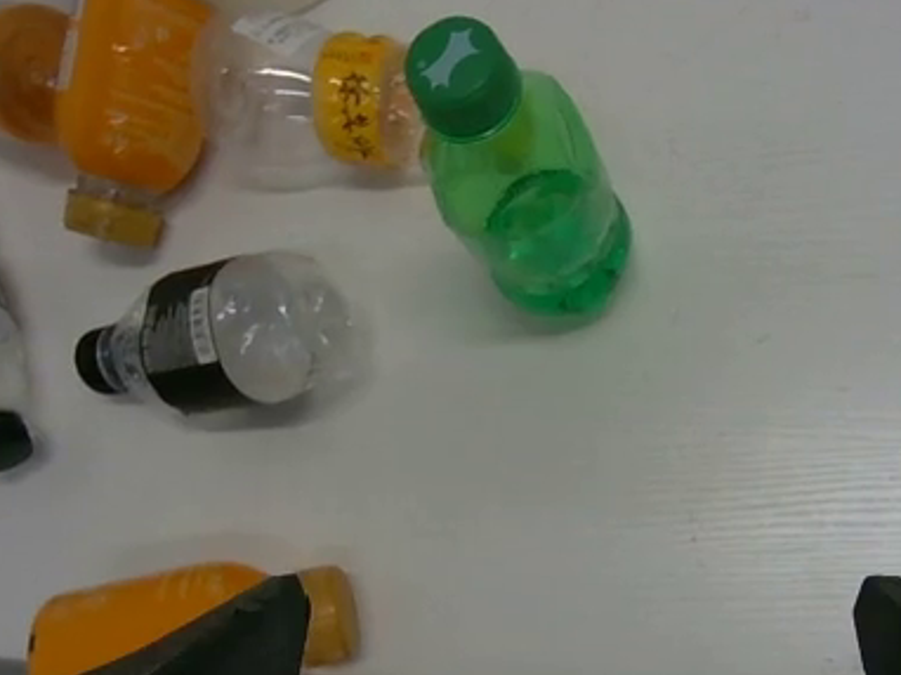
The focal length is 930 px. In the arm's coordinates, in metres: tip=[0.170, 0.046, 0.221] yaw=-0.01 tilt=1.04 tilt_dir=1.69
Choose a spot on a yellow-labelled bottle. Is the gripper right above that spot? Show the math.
Yellow-labelled bottle: at (130, 126)
Spot straight below the gripper: (706, 613)
Gap right in the image ~ -0.244 m
Gap up in the image ~ 0.216 m
Image right, in the arm's axes = (cos(yaw), sin(yaw)) = (cos(-0.01), sin(-0.01)) = (1.000, -0.010)
Image up, in the arm's axes = (-sin(yaw), cos(yaw)) = (0.010, 1.000)
Move = gap right * image right + gap up * image up = -0.244 * (1.000, -0.010) + 0.216 * (0.010, 1.000) = (-0.242, 0.218) m
Target = tip + move = (0.170, 0.046) + (-0.242, 0.218) = (-0.072, 0.264) m
Distance to move = sqrt((-0.242)**2 + 0.218**2) = 0.326 m
Lined up (within 0.02 m)? 0.326 >= 0.02, so no
